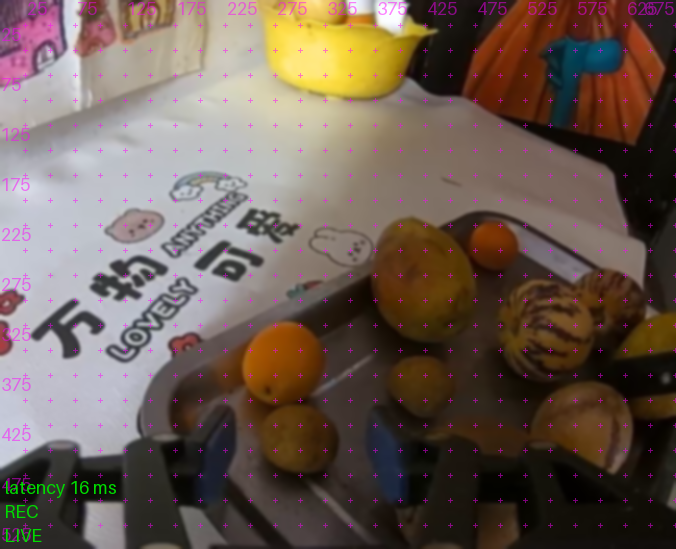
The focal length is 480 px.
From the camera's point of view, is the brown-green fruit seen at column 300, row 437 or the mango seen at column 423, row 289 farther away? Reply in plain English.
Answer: Of the mango seen at column 423, row 289 and the brown-green fruit seen at column 300, row 437, the one farther from the camera is the mango.
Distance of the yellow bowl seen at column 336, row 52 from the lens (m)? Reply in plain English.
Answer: The yellow bowl seen at column 336, row 52 has a depth from the camera of 0.474 m.
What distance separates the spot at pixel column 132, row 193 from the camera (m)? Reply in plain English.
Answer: The estimated depth of the spot at pixel column 132, row 193 from the camera is 0.316 m.
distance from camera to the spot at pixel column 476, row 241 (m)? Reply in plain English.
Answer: The depth at the spot at pixel column 476, row 241 is 0.312 m.
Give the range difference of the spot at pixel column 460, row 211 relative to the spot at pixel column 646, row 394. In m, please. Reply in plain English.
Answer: The spot at pixel column 460, row 211 sits deeper in the scene than the spot at pixel column 646, row 394, by 0.194 m.
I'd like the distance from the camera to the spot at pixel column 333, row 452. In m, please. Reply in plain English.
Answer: The spot at pixel column 333, row 452 lies at roughly 0.176 m from the camera.
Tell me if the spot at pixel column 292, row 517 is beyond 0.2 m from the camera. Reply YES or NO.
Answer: NO
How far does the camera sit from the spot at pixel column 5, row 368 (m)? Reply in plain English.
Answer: The depth at the spot at pixel column 5, row 368 is 0.183 m.
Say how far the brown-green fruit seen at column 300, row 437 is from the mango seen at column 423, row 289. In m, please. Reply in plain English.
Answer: The brown-green fruit seen at column 300, row 437 and the mango seen at column 423, row 289 are 0.092 m apart.
